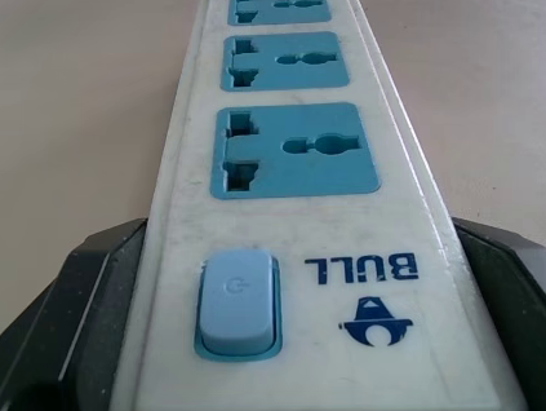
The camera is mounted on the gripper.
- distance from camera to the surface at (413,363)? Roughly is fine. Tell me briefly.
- The depth of the surface at (413,363) is 7 cm.
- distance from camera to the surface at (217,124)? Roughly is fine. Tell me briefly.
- The depth of the surface at (217,124) is 12 cm.
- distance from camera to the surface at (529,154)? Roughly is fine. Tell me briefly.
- The depth of the surface at (529,154) is 15 cm.
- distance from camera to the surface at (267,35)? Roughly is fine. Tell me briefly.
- The depth of the surface at (267,35) is 15 cm.
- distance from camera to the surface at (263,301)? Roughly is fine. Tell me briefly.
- The depth of the surface at (263,301) is 7 cm.
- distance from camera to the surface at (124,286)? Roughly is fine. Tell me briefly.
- The depth of the surface at (124,286) is 8 cm.
